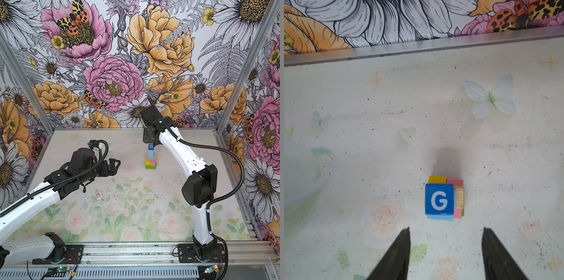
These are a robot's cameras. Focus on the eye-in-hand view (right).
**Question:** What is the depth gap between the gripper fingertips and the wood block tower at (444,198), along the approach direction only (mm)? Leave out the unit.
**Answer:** 62

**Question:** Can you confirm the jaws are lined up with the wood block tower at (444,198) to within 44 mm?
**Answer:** Yes

